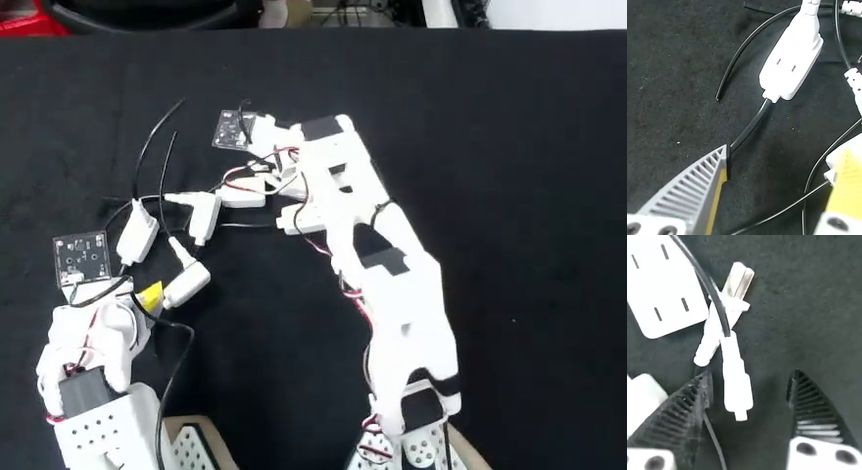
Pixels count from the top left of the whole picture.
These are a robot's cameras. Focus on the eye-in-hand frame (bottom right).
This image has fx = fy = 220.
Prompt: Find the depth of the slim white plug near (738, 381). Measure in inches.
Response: ~4.7 inches

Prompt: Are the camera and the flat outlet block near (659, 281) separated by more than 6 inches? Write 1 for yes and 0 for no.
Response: 0

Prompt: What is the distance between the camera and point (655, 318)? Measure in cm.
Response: ~10.4 centimetres

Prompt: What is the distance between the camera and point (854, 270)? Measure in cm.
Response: ~14.4 centimetres

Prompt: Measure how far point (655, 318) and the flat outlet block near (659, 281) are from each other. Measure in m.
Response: ~0.017 metres

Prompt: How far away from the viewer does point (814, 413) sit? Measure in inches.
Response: ~3.7 inches

